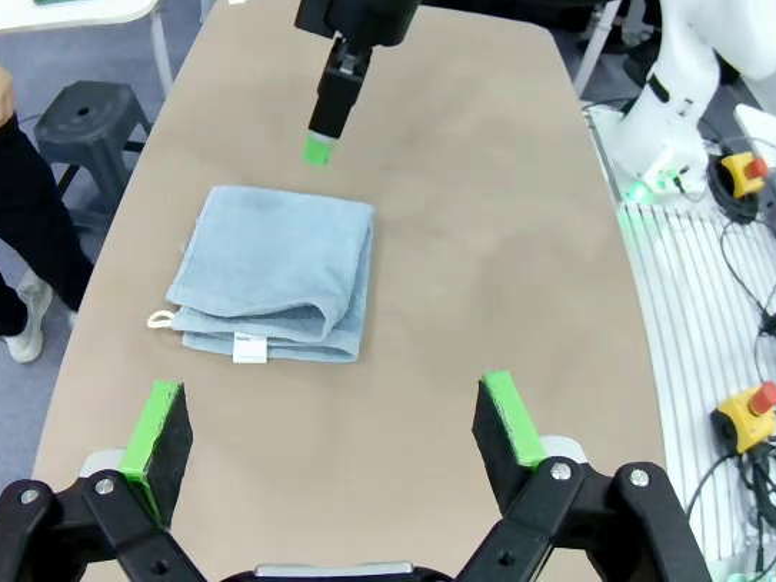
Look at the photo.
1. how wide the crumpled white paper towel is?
not in view
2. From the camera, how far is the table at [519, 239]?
55.8 centimeters
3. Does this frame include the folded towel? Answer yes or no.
yes
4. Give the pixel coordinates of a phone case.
phone case not found
